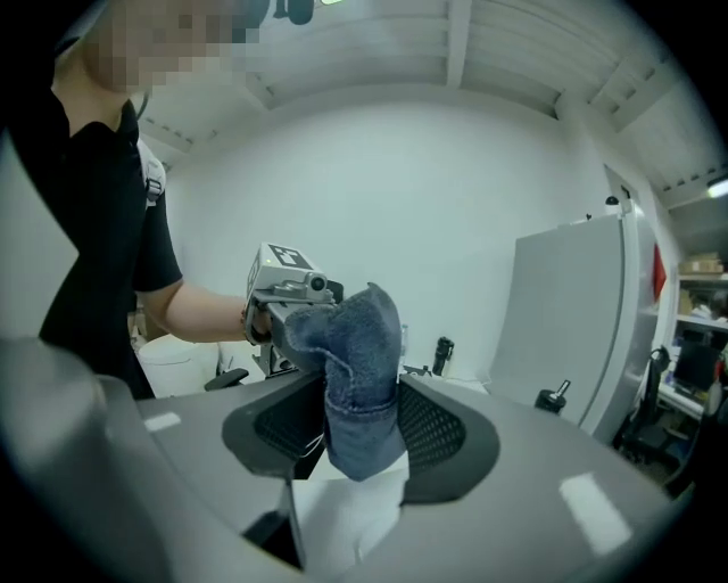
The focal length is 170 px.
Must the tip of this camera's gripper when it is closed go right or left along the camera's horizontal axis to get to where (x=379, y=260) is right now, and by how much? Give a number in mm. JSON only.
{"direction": "right", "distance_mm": 95}

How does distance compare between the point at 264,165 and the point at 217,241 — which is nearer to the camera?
the point at 264,165

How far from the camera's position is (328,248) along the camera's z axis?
987mm

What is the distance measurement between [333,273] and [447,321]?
67.6 centimetres

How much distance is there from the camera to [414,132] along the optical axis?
82.6 cm

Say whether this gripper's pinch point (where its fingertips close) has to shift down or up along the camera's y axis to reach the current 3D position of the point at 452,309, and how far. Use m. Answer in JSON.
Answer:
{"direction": "down", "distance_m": 0.047}

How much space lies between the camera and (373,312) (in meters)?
0.089

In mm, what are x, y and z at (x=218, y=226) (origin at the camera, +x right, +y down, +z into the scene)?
(-1333, -590, 1264)

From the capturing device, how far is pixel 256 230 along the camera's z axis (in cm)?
113.3

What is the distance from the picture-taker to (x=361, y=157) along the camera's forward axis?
918mm

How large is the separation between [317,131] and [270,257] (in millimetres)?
1415

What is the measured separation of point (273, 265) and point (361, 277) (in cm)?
77.3

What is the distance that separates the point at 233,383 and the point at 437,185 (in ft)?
4.713

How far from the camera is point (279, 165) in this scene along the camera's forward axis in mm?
1077

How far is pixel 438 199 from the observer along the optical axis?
0.818 metres

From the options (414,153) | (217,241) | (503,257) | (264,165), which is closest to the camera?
(503,257)

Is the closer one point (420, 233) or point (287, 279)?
point (287, 279)

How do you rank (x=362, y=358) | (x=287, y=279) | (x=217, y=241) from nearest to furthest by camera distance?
(x=362, y=358)
(x=287, y=279)
(x=217, y=241)

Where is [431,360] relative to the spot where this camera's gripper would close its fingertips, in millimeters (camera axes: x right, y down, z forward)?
(377, 328, 745)

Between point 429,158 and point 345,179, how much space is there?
51.6cm

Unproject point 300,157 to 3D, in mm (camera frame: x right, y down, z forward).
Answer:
(-449, -957, 1026)

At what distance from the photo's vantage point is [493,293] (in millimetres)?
761

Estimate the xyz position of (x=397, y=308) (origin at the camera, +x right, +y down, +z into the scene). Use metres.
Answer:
(0.183, 0.097, 0.893)

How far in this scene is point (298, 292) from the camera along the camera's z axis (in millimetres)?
190

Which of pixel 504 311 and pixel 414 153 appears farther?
pixel 414 153

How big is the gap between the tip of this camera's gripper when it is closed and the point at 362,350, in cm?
3.3

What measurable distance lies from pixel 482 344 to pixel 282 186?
162.1cm
